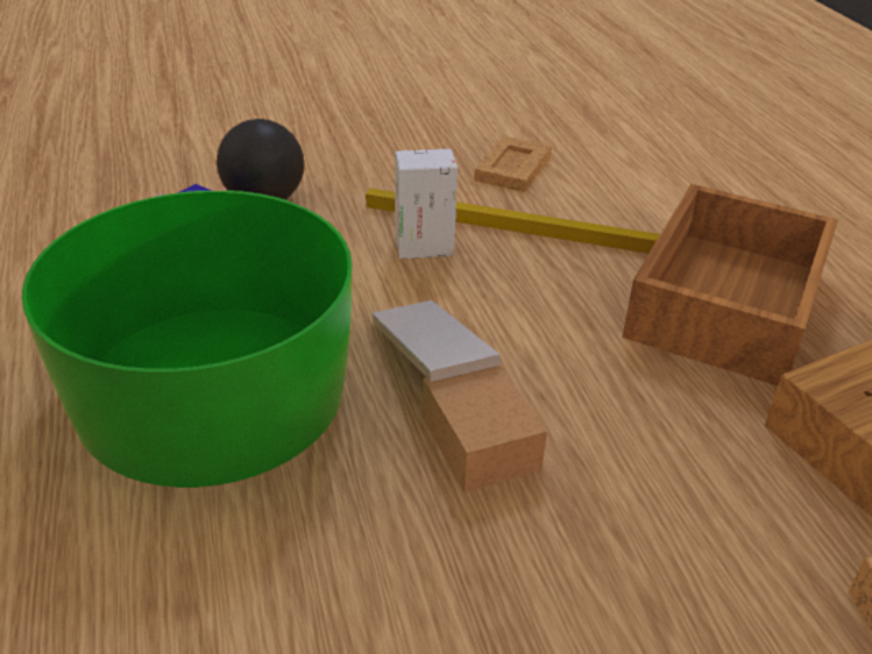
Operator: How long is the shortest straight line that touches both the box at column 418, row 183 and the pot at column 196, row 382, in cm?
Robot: Approximately 9.5 cm.
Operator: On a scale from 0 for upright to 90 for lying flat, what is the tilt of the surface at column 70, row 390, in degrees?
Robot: Approximately 5°.
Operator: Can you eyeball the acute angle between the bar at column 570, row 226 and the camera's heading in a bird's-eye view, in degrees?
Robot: Approximately 76°.
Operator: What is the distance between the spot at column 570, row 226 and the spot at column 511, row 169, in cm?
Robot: Approximately 10.6 cm.
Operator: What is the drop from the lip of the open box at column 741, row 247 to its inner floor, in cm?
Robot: Approximately 3.9 cm.
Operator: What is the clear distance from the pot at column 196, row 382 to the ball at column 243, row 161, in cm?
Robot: Approximately 10.8 cm.
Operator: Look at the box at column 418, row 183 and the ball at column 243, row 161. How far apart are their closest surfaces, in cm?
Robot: Approximately 8.4 cm.
